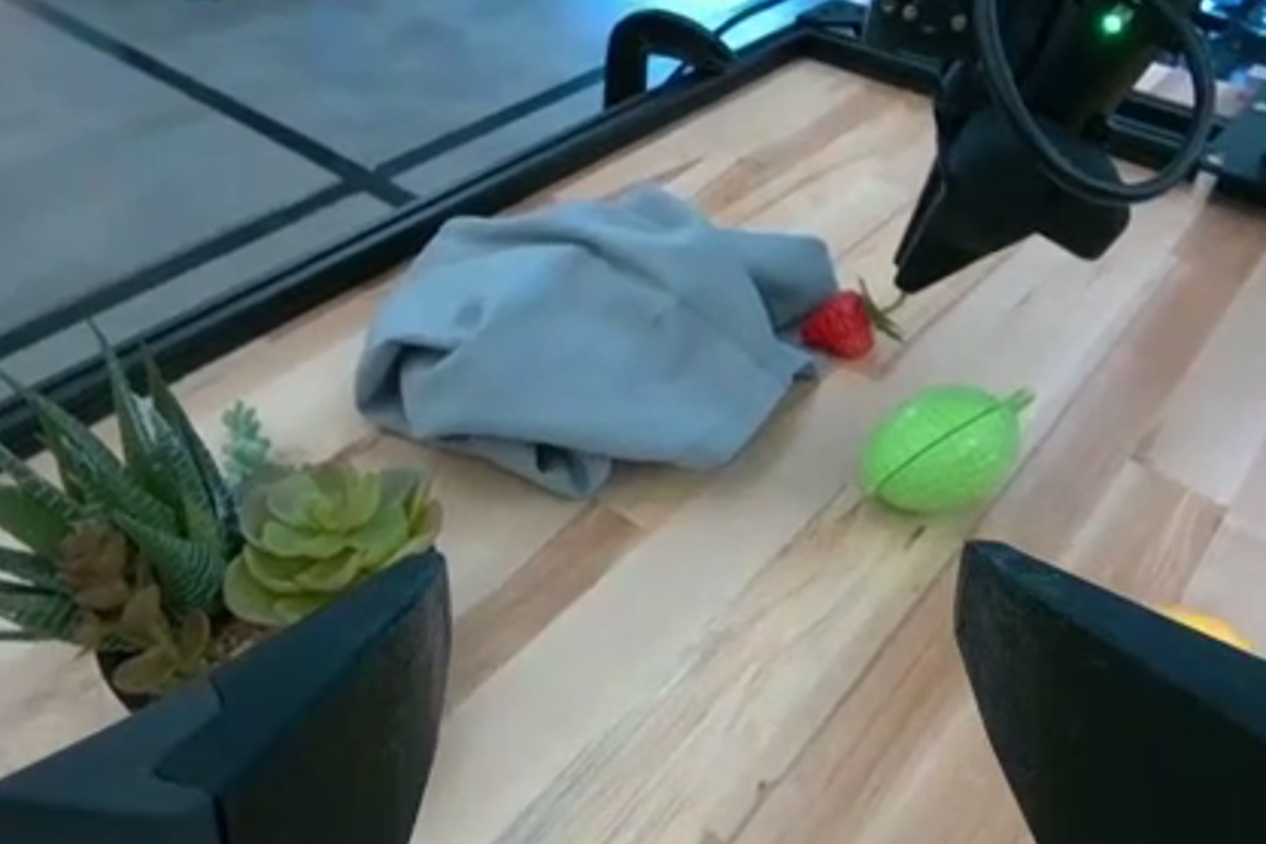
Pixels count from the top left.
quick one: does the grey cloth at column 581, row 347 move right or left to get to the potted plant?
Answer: left
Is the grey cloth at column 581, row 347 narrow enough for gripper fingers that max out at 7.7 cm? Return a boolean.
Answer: false
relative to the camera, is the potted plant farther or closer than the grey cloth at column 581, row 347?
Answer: closer
